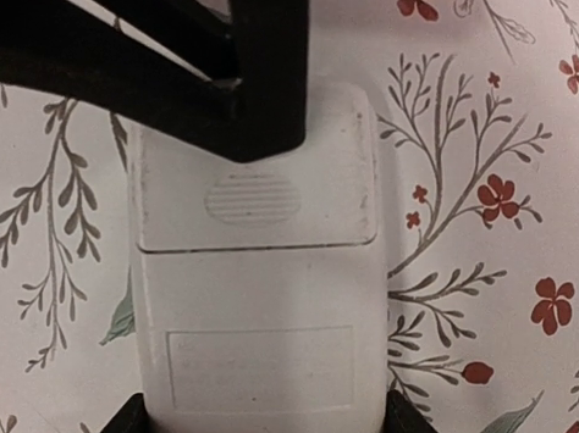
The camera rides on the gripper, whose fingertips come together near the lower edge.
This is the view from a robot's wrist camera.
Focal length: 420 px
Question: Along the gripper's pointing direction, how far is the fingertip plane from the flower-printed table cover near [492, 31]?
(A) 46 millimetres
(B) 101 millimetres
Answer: A

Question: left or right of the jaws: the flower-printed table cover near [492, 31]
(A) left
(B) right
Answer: B

